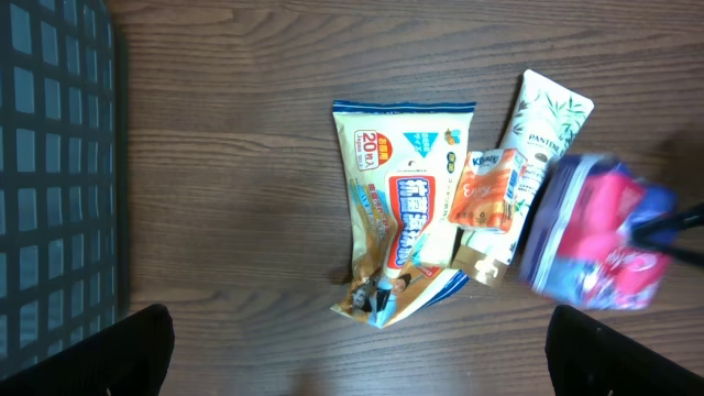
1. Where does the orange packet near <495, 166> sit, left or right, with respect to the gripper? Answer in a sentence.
From the hand's current position, the orange packet near <495, 166> is to the right.
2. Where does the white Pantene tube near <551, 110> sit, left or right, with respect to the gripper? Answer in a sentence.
From the hand's current position, the white Pantene tube near <551, 110> is to the right.
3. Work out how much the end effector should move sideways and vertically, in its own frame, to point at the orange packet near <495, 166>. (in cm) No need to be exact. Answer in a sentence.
To line the gripper up with the orange packet near <495, 166> in its own frame, it should move 13 centimeters to the right and 5 centimeters down.
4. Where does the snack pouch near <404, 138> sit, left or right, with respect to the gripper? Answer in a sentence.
From the hand's current position, the snack pouch near <404, 138> is to the right.
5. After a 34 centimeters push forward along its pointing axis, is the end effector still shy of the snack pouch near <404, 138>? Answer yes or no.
no
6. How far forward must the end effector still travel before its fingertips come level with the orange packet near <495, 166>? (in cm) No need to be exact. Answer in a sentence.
The along-axis distance from the fingertips to the orange packet near <495, 166> works out to 24 centimeters.
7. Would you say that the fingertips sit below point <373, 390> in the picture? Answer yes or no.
No.
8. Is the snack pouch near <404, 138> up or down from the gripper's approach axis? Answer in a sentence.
To aim directly at the snack pouch near <404, 138>, the end effector must shift, in its own frame, down.
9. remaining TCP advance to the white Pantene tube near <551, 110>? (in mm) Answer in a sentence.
The approach-axis offset between the TCP and the white Pantene tube near <551, 110> is 275 millimeters.
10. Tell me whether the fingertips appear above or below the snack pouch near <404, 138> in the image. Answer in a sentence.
In the image, the fingertips are below the snack pouch near <404, 138>.
